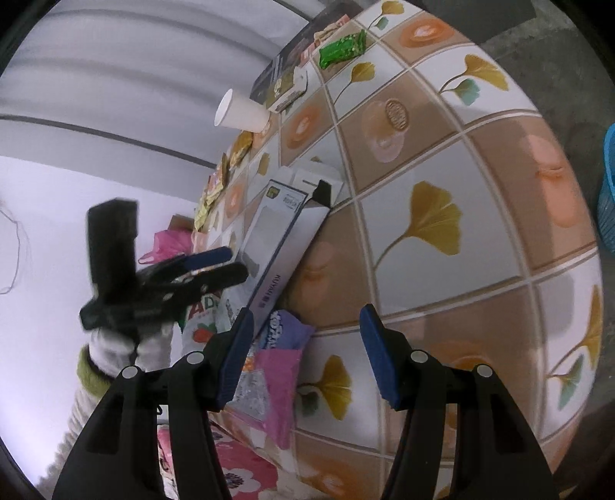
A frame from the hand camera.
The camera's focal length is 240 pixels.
When pixel (181, 136) and pixel (218, 209) are compared by distance to the camera, the closer is pixel (218, 209).
Measured from the camera, pixel (295, 299) is 21.6 centimetres away.
In this image, the depth of pixel (103, 304) is roughly 15.2 centimetres.
Going straight from pixel (218, 209) to pixel (103, 304) covers 36.0 centimetres.
Out of pixel (378, 433) and pixel (261, 184), closest to the camera is pixel (378, 433).
Seen from the camera, pixel (492, 174) lies at a depth of 9.7 centimetres.
